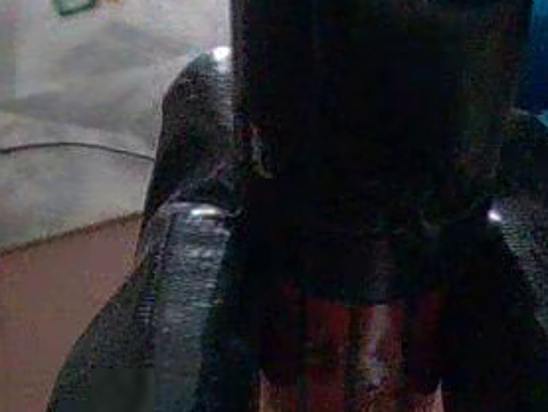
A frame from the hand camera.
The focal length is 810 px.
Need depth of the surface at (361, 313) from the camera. About 7.8cm
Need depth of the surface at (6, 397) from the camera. About 97.3cm
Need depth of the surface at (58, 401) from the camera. About 6.9cm
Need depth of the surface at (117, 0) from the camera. About 147.8cm
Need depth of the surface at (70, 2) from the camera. About 148.2cm
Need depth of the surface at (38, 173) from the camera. About 120.3cm
